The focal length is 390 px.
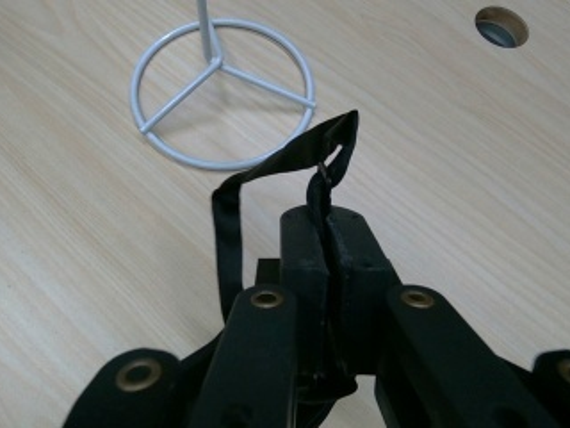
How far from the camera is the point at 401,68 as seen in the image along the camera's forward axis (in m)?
0.315

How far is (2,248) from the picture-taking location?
0.780 ft

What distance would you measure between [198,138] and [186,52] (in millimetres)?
79

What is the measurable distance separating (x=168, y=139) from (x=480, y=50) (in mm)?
270

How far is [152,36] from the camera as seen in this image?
30.7cm

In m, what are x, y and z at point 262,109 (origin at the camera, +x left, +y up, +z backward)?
(0.016, 0.078, -0.290)

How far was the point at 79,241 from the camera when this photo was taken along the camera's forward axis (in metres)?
0.243

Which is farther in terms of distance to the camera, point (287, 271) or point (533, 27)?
point (533, 27)

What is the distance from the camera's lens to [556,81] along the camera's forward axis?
324mm

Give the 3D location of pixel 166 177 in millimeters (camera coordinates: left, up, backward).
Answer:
(80, 25, -263)

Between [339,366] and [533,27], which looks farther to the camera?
[533,27]

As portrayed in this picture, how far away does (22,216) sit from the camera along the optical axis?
24.6 cm

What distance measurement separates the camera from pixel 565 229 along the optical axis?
27.5cm

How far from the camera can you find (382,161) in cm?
28.2

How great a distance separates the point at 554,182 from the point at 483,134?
0.204 ft

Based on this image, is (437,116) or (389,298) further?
(437,116)

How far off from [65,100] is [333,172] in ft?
0.807
